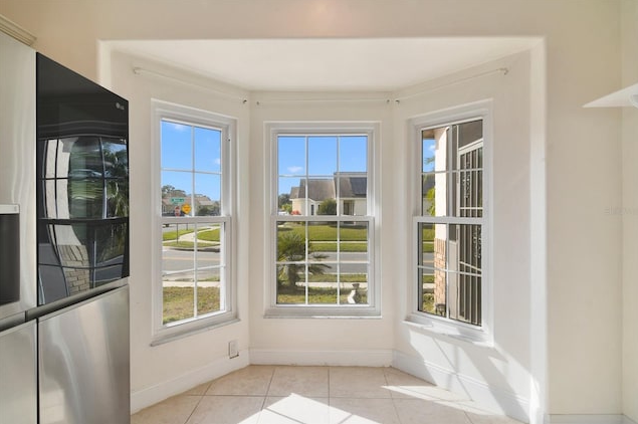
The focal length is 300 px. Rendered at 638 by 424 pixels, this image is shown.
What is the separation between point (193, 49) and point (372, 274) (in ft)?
7.27

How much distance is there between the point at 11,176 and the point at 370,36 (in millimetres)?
1843

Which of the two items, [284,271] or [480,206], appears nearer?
[480,206]

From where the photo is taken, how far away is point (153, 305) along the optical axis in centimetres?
218

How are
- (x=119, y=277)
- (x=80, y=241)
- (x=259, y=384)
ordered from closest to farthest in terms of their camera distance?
(x=80, y=241), (x=119, y=277), (x=259, y=384)

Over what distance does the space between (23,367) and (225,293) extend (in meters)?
1.62

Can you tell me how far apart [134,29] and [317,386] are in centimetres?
276

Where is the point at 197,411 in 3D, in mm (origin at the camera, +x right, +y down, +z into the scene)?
(-825, 1356, 2059)

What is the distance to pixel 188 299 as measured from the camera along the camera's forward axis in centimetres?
240

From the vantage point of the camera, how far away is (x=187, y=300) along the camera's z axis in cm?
240

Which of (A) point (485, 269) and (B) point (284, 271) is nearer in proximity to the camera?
(A) point (485, 269)

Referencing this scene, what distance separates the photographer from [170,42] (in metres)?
1.90

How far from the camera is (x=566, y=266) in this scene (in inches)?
72.0

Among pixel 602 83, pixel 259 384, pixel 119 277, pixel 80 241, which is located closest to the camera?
pixel 80 241

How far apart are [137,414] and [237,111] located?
2344mm

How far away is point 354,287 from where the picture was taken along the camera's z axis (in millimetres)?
2757

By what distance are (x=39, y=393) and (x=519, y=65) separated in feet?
9.71

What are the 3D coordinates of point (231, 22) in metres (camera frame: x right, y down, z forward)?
(-0.54, -1.17, 1.86)

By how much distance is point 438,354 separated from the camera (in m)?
2.37

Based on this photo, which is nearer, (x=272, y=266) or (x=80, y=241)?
(x=80, y=241)

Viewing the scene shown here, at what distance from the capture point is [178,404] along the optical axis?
2.13m

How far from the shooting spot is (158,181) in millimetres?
2232

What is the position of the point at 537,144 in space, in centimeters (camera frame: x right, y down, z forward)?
(138, -43, 190)
